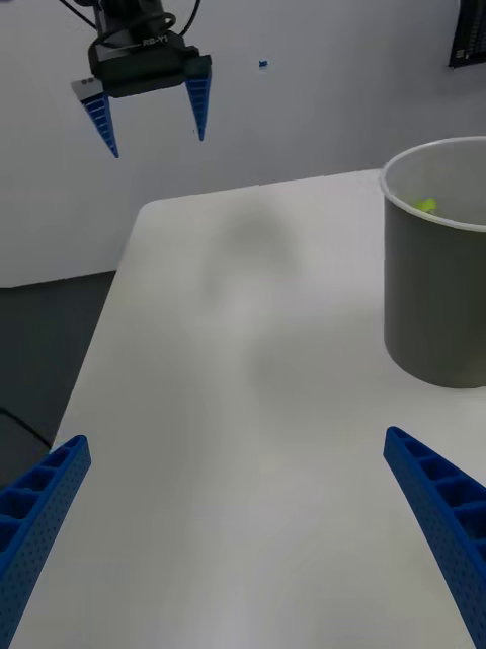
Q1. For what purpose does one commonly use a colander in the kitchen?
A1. A colander is commonly used to drain water from foods such as pasta or washed vegetables.

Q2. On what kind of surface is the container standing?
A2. The container is standing on a smooth white tabletop.

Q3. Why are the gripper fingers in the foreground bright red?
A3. The gripper fingers in the foreground are blue, not red.

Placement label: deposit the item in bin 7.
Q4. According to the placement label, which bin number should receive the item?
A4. The item should be deposited in bin 7.

Q5. Out of the table seen at (223, 304) and the spot at (260, 567), which is closer in? Tell me briefly.
A5. Going with the spot at (260, 567).

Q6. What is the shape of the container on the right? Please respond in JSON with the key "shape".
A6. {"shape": "cylindrical"}

Q7. What is the distance between the camera and the spot at (54, 246)? No need to be exact. Tell me briefly.
A7. Approximately 2050 mm.

Q8. How far away does the spot at (393, 182) sit from the point where this was shot? No need to be exact. Answer in a sentence.
A8. That's 436 mm.

Q9. Identify the one closer to the camera: the spot at (314, 434) or the spot at (112, 116). Tell me briefly.
A9. Looks like the spot at (314, 434).

